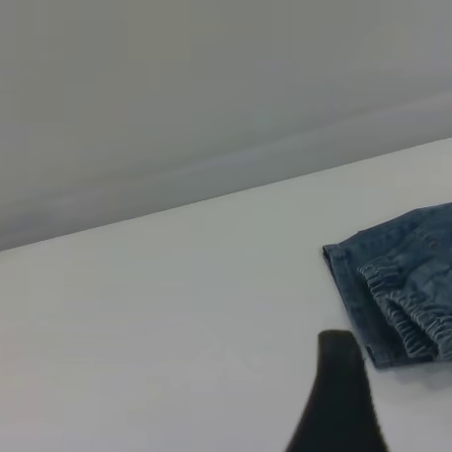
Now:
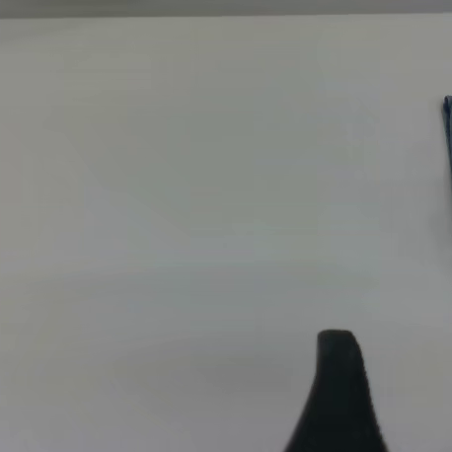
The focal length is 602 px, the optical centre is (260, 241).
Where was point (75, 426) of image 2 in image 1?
out of view
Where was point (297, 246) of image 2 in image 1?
[244, 406]
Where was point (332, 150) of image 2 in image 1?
[248, 313]
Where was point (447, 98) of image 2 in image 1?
[324, 247]
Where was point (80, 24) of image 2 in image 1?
[0, 257]
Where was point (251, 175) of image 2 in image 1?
[188, 353]
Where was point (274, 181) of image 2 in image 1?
[209, 353]
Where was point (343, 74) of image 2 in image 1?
[238, 246]
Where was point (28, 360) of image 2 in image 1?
out of view
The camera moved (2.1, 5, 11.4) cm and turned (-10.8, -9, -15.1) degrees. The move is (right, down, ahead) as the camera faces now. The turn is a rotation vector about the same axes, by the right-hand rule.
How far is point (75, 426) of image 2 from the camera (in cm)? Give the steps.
In image 1: out of view, so can't triangulate
Depth by eye ≈ 42.9 cm
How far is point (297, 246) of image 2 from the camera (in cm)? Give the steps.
In image 1: (244, 406)
Lens distortion: small
Corrected for the turn = (244, 406) rotated by (10.8, 9, 15.1) degrees = (310, 293)
Disparity in y = 293 − 246 = 47 px
Pixels from centre = 293 − 241 = 52 px
Depth = (focal length × move down − pixels from centre × move ahead) ÷ disparity = (602 × 5 − 52 × 11.4) ÷ 47 = (3010 − 592.8) ÷ 47 = 2417.2 ÷ 47 = 51.4 cm
